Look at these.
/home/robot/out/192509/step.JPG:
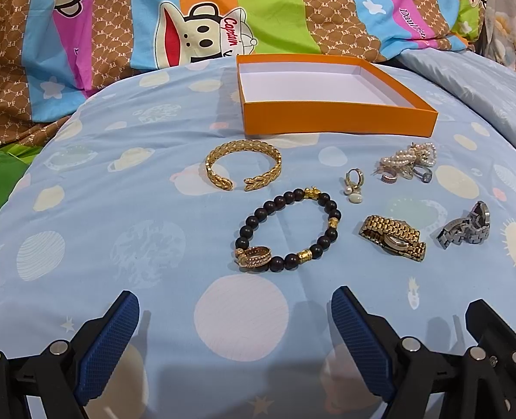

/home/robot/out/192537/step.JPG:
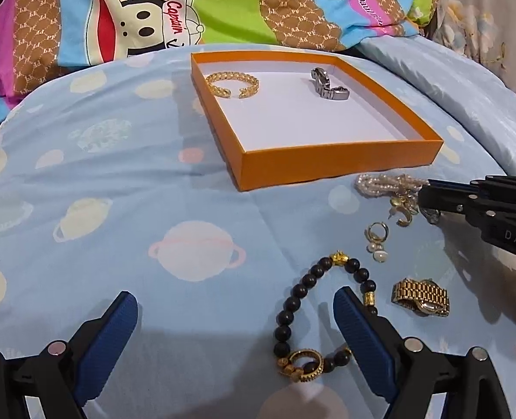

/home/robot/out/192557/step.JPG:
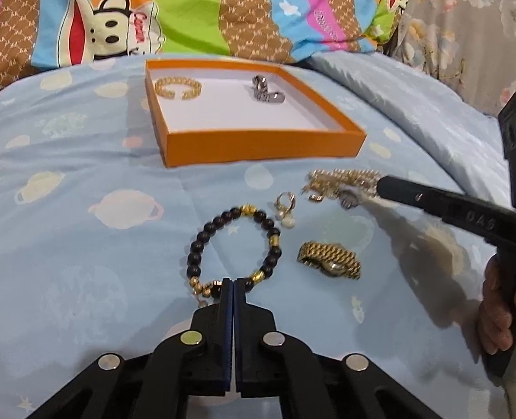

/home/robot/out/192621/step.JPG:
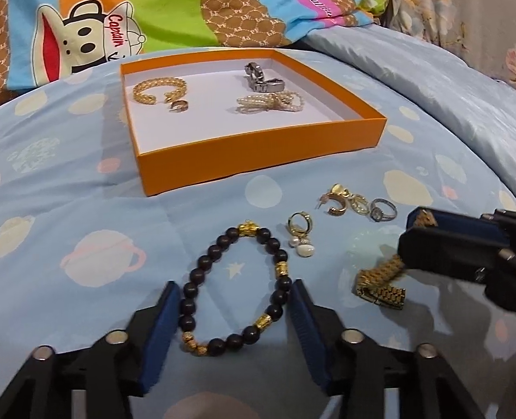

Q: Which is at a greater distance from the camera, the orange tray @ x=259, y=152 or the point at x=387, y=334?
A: The orange tray @ x=259, y=152
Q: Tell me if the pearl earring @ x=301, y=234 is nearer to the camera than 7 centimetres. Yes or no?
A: No
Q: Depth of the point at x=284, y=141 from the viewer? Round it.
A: Around 17 centimetres
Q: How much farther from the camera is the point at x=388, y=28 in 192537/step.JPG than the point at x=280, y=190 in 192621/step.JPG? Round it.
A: 37 centimetres
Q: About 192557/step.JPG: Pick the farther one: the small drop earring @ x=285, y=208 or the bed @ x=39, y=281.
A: The small drop earring
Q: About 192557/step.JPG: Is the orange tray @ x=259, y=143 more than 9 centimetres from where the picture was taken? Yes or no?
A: Yes
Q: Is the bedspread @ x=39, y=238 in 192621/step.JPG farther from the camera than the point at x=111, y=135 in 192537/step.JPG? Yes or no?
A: No
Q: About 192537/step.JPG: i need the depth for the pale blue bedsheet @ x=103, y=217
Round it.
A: Around 15 centimetres
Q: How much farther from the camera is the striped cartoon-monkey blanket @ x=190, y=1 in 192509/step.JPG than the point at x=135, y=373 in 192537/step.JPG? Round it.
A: 33 centimetres
